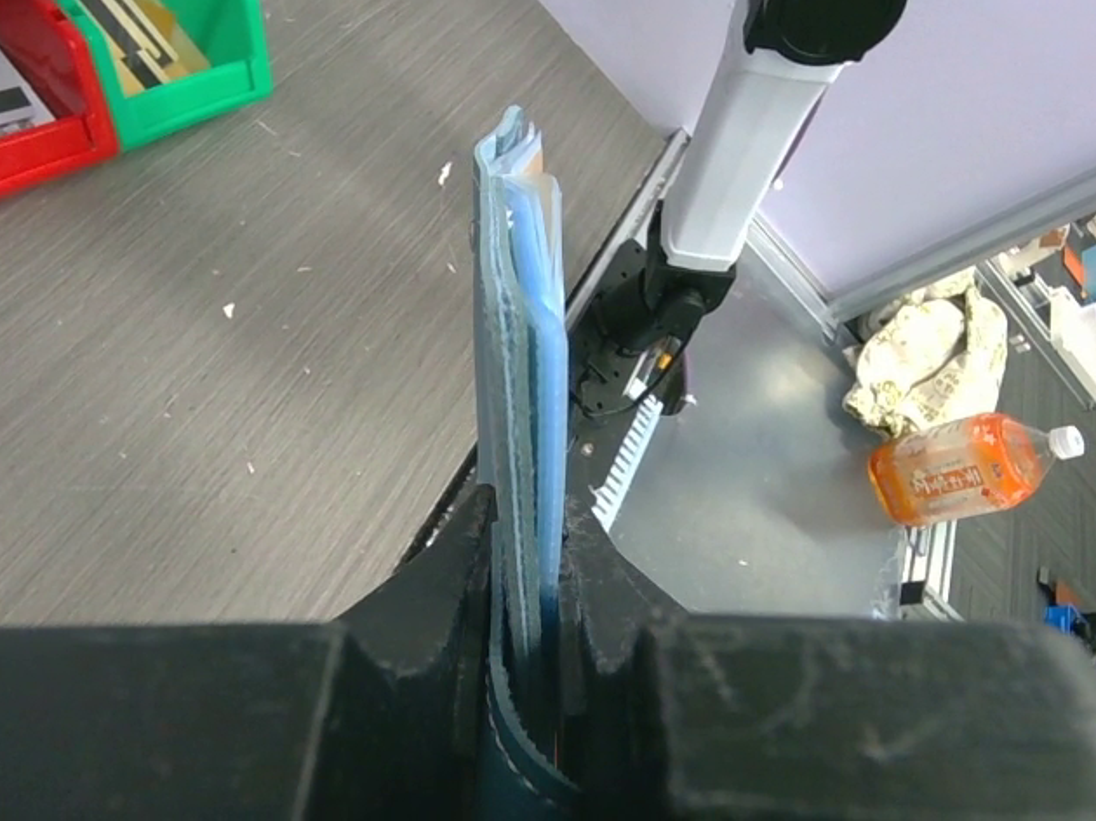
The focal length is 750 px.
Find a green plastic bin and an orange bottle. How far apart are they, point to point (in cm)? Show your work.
Green plastic bin: at (188, 100), depth ≈ 47.6 cm
Orange bottle: at (955, 472), depth ≈ 78.8 cm
Gap in the image plane ≈ 71.5 cm
Depth gap = 78.8 - 47.6 = 31.2 cm
Straight-line distance = √(gap in the image plane² + depth gap²) = √(71.5² + 31.2²) = 78.0 cm
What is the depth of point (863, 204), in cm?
83.0
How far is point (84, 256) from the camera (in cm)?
44.8
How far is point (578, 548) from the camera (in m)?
0.10
